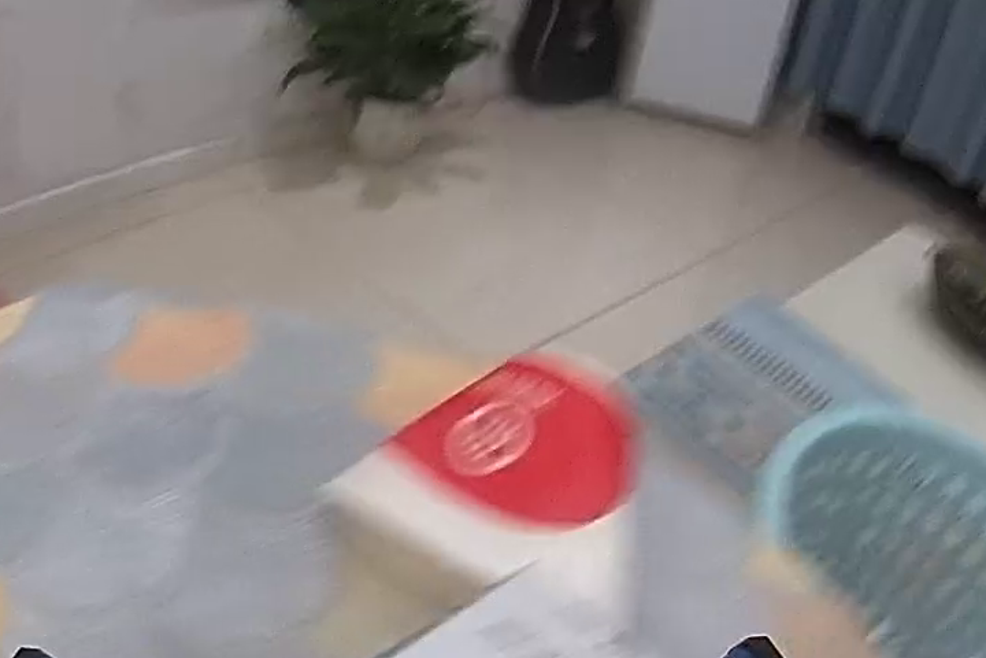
Query: If the camera rolled a full turn around its lens axis, which side of the image would the pale blue basket at pixel (956,559) be on, right or left?
Result: right
Query: Because of the pale blue basket at pixel (956,559), which side of the frame is the risky lane, left or right?
Result: right
